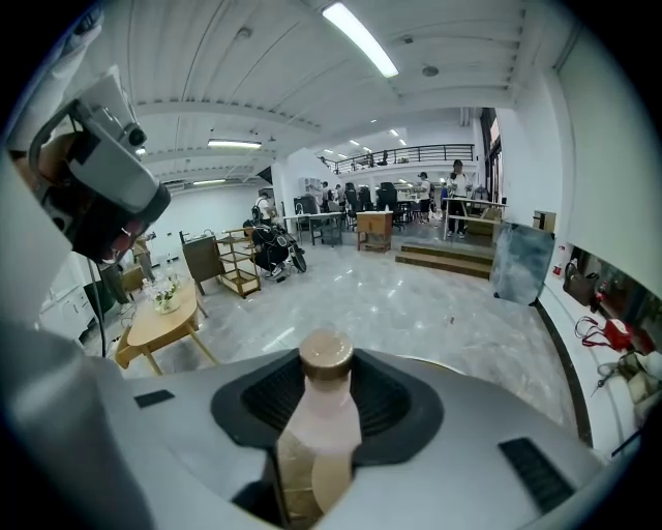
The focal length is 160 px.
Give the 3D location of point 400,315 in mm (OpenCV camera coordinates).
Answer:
(599, 375, 1243)

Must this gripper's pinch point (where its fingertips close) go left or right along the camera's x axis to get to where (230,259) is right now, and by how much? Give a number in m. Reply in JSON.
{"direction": "left", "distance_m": 1.180}

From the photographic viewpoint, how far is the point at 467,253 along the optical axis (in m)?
1.96

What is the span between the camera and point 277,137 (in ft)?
9.62

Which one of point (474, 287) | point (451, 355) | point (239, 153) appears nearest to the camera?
point (451, 355)

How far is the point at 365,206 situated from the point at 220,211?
15.653ft

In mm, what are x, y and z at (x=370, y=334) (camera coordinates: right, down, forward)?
(295, 467, 1082)

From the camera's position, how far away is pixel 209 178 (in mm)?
4069

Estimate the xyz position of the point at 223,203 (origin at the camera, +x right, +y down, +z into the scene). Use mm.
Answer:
(-3691, -2351, 4562)

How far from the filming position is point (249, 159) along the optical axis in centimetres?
397.2

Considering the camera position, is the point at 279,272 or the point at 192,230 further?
the point at 192,230

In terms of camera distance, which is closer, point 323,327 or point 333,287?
point 323,327

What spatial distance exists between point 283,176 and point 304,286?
3.93 meters

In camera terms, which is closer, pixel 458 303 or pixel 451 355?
pixel 451 355

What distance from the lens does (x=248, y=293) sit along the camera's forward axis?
5.844 feet

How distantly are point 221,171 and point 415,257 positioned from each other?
6215mm

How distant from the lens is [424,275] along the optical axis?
6.097ft

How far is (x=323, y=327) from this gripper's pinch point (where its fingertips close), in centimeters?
116.5

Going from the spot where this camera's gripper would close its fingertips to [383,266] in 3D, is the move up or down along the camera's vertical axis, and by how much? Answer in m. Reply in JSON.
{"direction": "up", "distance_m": 0.122}

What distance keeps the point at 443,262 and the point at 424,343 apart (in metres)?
1.57

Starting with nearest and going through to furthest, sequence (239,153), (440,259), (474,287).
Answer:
(474,287)
(440,259)
(239,153)

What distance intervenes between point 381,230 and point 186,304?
2.77 m

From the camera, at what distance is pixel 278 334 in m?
1.15

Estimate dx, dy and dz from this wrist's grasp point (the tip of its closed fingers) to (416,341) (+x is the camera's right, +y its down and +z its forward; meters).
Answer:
(0.608, 0.436, 0.857)

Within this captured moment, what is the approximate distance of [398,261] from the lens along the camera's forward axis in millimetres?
2368

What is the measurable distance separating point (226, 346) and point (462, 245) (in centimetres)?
335.6

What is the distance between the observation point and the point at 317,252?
10.754ft
